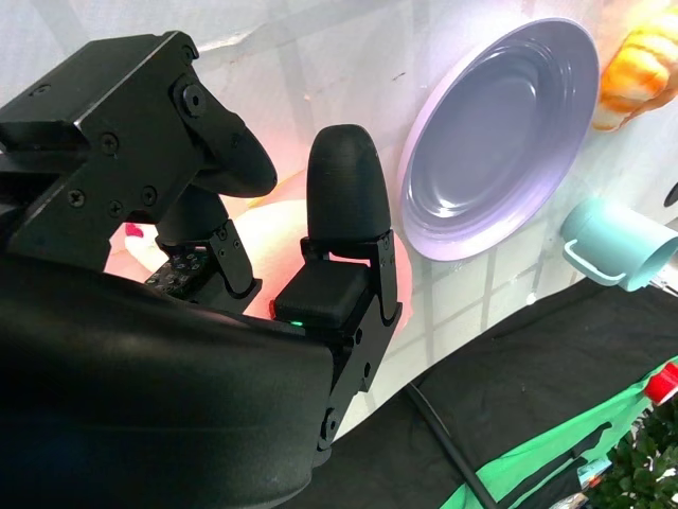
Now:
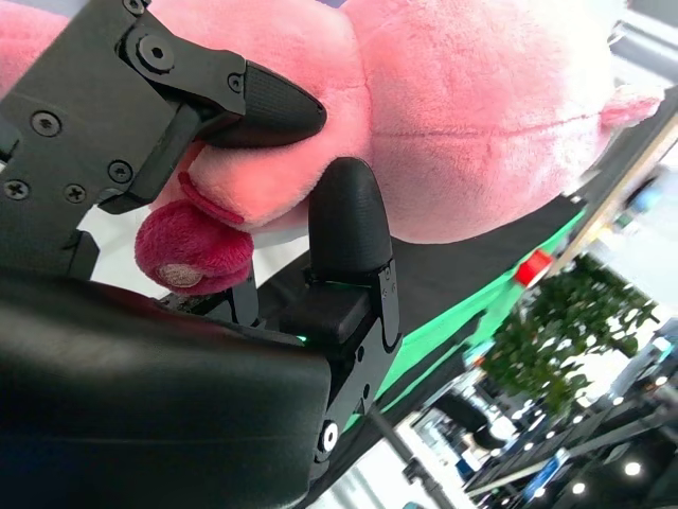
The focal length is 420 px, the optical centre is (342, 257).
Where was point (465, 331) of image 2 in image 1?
[585, 444]
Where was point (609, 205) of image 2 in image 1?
out of view
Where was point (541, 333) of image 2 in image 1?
[659, 459]
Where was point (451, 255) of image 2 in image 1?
[574, 360]
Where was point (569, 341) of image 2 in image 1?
out of view
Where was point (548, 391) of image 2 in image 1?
out of view
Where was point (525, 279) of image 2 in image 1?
[658, 393]
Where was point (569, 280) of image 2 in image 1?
out of view
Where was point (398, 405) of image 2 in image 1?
out of view
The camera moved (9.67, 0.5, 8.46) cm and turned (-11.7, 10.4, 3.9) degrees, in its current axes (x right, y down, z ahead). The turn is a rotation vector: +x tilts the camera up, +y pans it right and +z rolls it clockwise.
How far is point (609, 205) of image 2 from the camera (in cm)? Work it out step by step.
In image 1: out of view, so can't triangulate
Estimated depth ≈ 162.6 cm
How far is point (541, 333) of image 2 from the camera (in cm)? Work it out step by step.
In image 1: (659, 459)
Lens distortion: small
Corrected for the turn = (659, 459) rotated by (11.7, -10.4, -3.9) degrees = (546, 331)
Shift in x = 546 - 541 = 5 px, too small to triangulate
Estimated depth ≈ 387.3 cm
